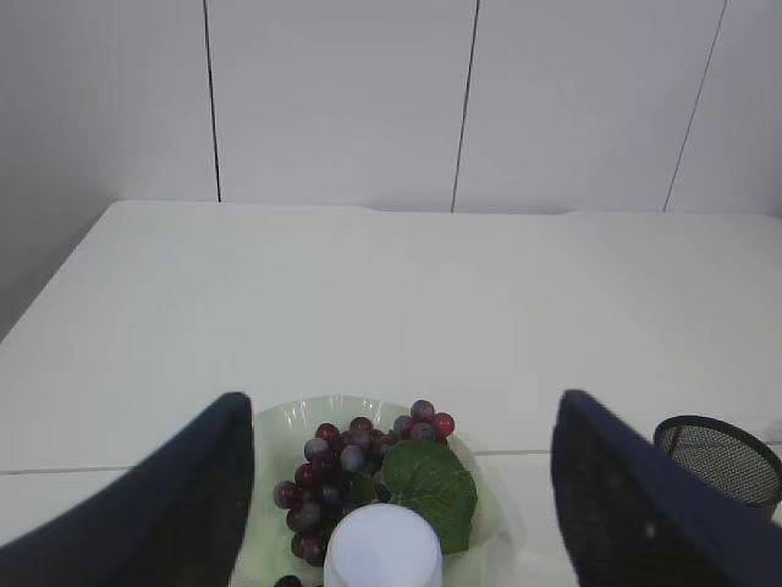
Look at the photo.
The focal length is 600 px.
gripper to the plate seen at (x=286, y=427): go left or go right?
left
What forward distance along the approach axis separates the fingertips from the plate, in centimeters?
30.6
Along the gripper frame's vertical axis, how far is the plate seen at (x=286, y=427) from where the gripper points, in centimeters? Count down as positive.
21.6
